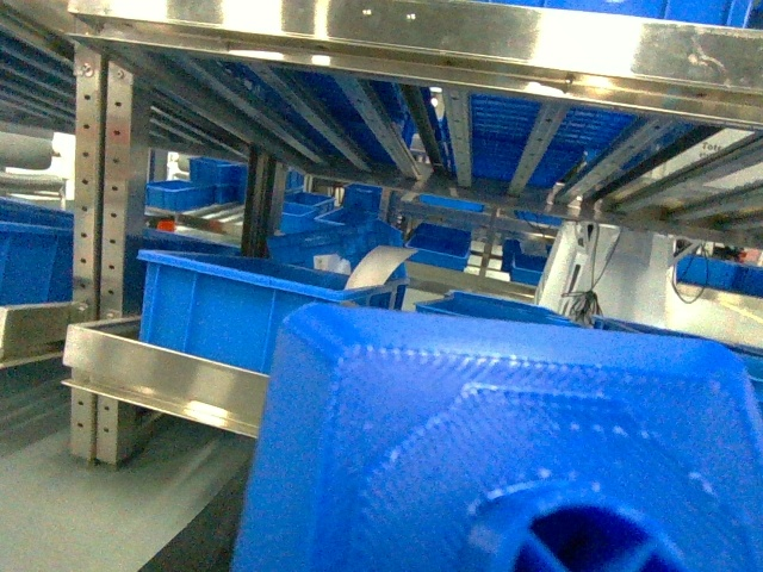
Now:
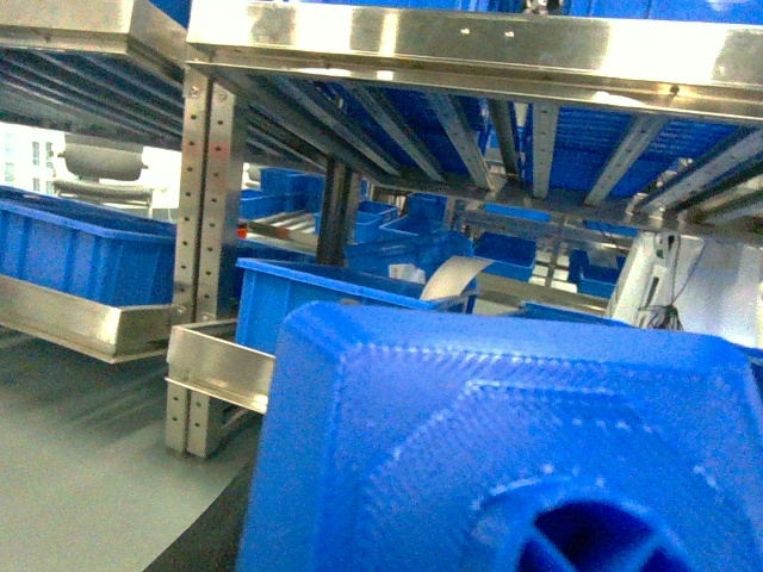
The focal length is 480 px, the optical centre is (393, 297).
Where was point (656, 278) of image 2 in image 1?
[578, 265]
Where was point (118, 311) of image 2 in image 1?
[5, 310]
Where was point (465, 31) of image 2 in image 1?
[367, 12]
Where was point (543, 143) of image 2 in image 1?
[458, 131]
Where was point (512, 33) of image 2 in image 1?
[413, 16]
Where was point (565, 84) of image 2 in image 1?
[468, 69]
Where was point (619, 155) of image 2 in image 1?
[531, 144]
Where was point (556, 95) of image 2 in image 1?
[459, 81]
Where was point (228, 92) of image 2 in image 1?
[125, 71]
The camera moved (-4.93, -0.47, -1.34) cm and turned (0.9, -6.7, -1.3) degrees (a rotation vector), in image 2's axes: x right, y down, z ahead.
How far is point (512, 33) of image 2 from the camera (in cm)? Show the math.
In image 1: (413, 16)
Lens distortion: small
Without the rotation = (413, 16) rotated by (-0.9, 6.7, 1.3) degrees = (476, 24)
Parallax in x = 476 - 512 = -36 px
Pixels from centre = 476 - 393 = 83 px
Depth = (focal length · move right - pixels from centre · move ahead) / parallax = (480 · (-4.93) - 83 · (-1.34)) / (-36) = (-2366.4 - (-111.22)) / (-36) = -2255.18 / (-36) = 62.6 cm
